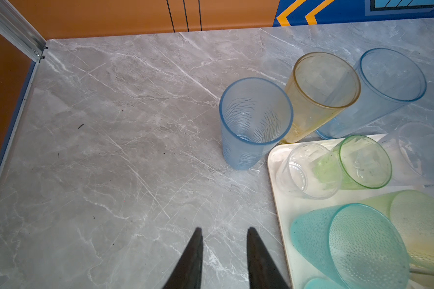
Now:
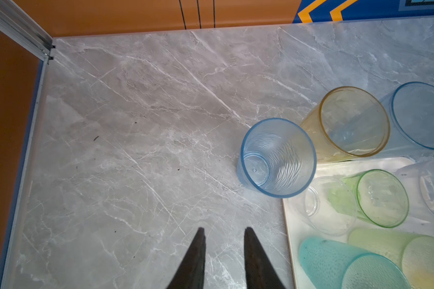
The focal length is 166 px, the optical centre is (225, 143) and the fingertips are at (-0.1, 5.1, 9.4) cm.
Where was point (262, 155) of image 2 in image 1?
[248, 137]
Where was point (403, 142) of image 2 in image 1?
[376, 103]
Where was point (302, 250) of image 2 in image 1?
[292, 227]
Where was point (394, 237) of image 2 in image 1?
[380, 197]
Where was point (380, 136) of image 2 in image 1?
[352, 91]
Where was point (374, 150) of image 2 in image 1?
[348, 102]
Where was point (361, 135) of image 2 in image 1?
[336, 93]
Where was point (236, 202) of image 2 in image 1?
[223, 183]
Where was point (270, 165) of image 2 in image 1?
[255, 143]
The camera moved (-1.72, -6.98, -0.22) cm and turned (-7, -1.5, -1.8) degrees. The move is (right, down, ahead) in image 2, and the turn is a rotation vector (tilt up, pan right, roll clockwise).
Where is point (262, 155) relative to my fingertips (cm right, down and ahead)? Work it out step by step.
Match in image 1: (248, 137)
Lens distortion: small
Without the rotation = (248, 137) rotated by (7, 1.5, 1.8) degrees = (253, 117)
Shift in y = 117 - 155 = -38 px
Pixels from centre = 117 - 143 = -26 px
Depth = (focal length * move down - pixels from centre * move ahead) / shift = (166 * (-6.98) - (-26) * (-0.22)) / (-38) = (-1158.68 - 5.72) / (-38) = -1164.4 / (-38) = 30.6 cm
Right of the camera = (x - centre x) * depth / focal length = (262 - 225) * 30.6 / 166 = 6.8 cm
Down from the camera = (y - centre y) * depth / focal length = (155 - 143) * 30.6 / 166 = 2.2 cm
From the fingertips = (right, down, depth) - fingertips = (6.8, 2.2, 30.6) - (-0.1, 5.1, 9.4) = (6.9, -2.9, 21.2) cm
Between the fingers? no
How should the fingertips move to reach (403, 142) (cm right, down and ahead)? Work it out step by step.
Match in image 1: (376, 103)
Lens distortion: small
Without the rotation = (376, 103) rotated by (7, 1.5, 1.8) degrees = (392, 85)
Shift in y = 85 - 142 = -57 px
Pixels from centre = 85 - 143 = -58 px
Depth = (focal length * move down - pixels from centre * move ahead) / shift = (166 * (-6.98) - (-58) * (-0.22)) / (-57) = (-1158.68 - 12.76) / (-57) = -1171.44 / (-57) = 20.6 cm
Right of the camera = (x - centre x) * depth / focal length = (403 - 225) * 20.6 / 166 = 22.1 cm
Down from the camera = (y - centre y) * depth / focal length = (142 - 143) * 20.6 / 166 = -0.1 cm
From the fingertips = (right, down, depth) - fingertips = (22.1, -0.1, 20.6) - (-0.1, 5.1, 9.4) = (22.2, -5.2, 11.2) cm
Between the fingers? no
